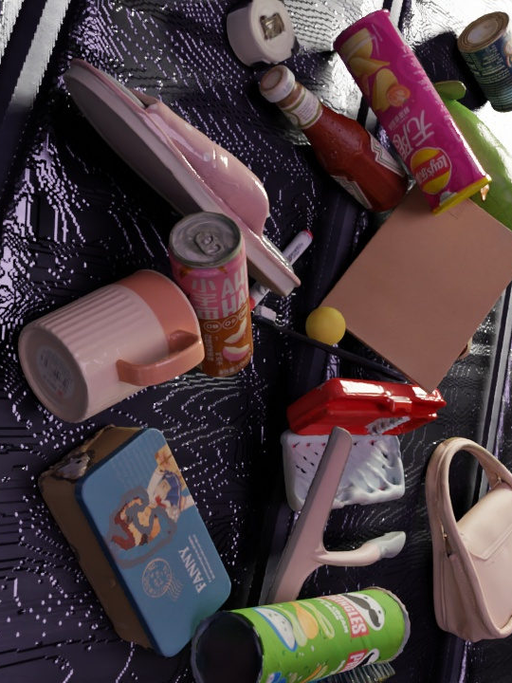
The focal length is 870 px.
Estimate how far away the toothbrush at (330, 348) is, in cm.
85.6
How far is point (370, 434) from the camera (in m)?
0.839
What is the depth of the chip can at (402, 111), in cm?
91.5
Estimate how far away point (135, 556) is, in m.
0.648
